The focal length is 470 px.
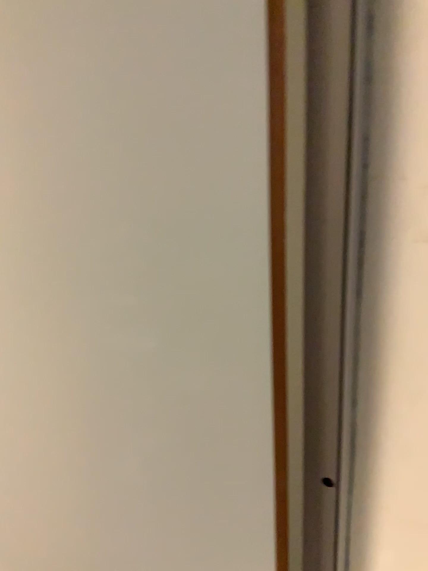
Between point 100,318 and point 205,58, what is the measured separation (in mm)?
259

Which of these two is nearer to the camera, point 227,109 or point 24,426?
point 227,109

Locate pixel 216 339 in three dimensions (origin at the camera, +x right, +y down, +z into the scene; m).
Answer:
(0.00, 0.06, 0.48)

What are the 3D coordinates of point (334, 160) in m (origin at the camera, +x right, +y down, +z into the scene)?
(0.13, -0.13, 0.51)

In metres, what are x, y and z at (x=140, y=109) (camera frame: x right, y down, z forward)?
(-0.06, -0.15, 0.41)

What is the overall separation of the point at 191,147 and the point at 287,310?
0.37m

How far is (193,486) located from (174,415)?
10 cm

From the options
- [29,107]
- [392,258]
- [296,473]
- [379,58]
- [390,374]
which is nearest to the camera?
[29,107]

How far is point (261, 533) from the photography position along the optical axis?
1.86 ft

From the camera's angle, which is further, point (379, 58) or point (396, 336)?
point (396, 336)

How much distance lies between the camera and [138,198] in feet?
1.42

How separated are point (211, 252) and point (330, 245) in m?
0.21

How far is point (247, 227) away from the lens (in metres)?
0.45

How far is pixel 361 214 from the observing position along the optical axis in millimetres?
484

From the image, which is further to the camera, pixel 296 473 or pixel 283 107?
pixel 296 473

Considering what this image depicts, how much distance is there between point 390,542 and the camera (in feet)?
1.96

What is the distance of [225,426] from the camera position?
515 millimetres

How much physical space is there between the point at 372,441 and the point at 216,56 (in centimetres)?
46

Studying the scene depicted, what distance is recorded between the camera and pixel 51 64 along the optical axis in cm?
40

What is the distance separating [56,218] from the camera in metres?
0.44

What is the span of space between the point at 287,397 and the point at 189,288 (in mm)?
518

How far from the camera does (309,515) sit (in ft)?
2.16

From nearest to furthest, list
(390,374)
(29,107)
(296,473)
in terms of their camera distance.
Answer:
(29,107) < (390,374) < (296,473)
